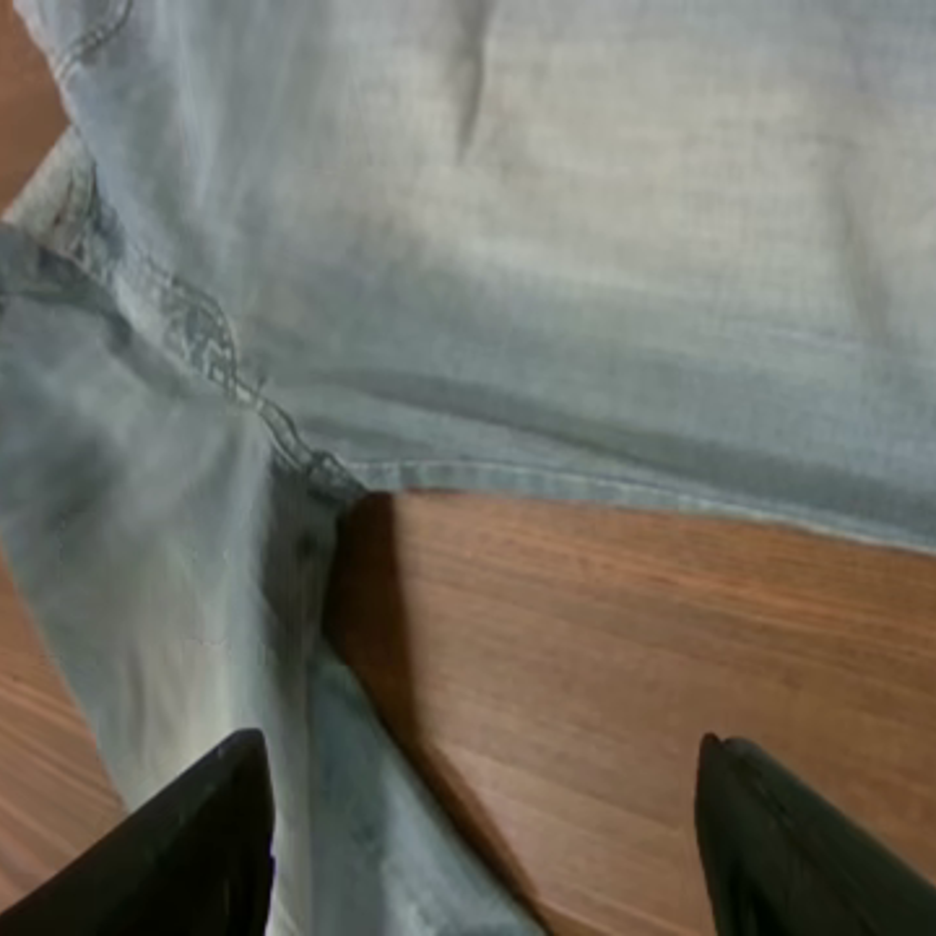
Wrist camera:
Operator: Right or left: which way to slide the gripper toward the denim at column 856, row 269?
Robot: Right for the denim at column 856, row 269.
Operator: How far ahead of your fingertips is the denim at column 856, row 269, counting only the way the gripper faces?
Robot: 20.1 cm or so.
